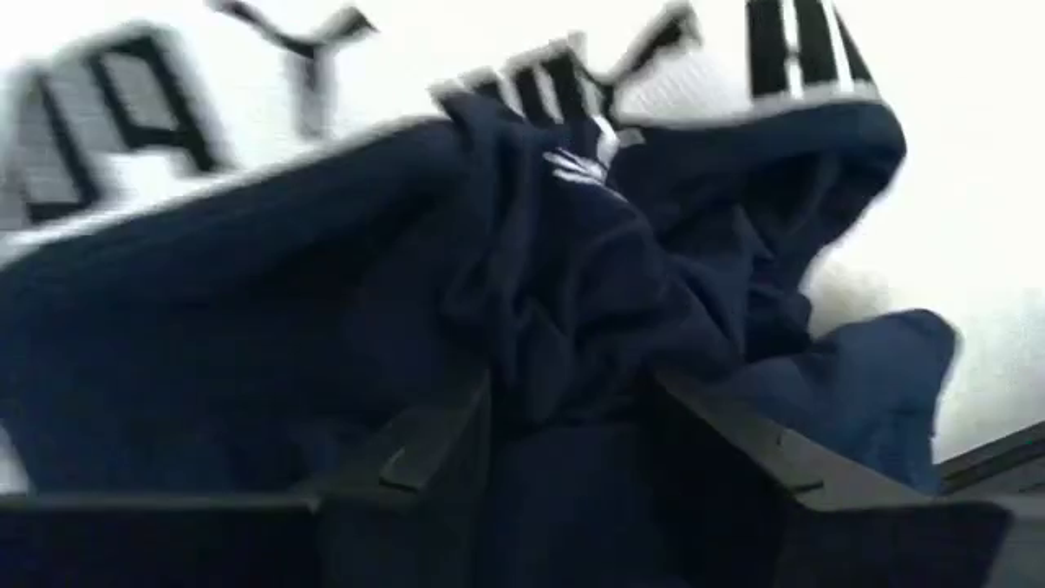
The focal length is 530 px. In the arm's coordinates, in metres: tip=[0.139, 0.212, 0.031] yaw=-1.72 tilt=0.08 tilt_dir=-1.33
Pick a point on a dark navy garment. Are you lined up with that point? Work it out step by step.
Dark navy garment: at (539, 327)
Where the gripper would land: (569, 384)
Gap right in the image ≈ -0.007 m
Gap up in the image ≈ 0.016 m
Image right, in the arm's axes = (cos(yaw), sin(yaw)) = (cos(-1.72), sin(-1.72)) = (-0.149, -0.989)
Image up, in the arm's axes = (-sin(yaw), cos(yaw)) = (0.989, -0.149)
Move = gap right × image right + gap up × image up = -0.007 × (-0.149, -0.989) + 0.016 × (0.989, -0.149) = (0.017, 0.005) m
Target = tip + move = (0.139, 0.212) + (0.017, 0.005) = (0.156, 0.217) m
Length of the move = √(0.017² + 0.005²) = 0.018 m
Lined up (within 0.02 m)? 0.018 < 0.02, so yes
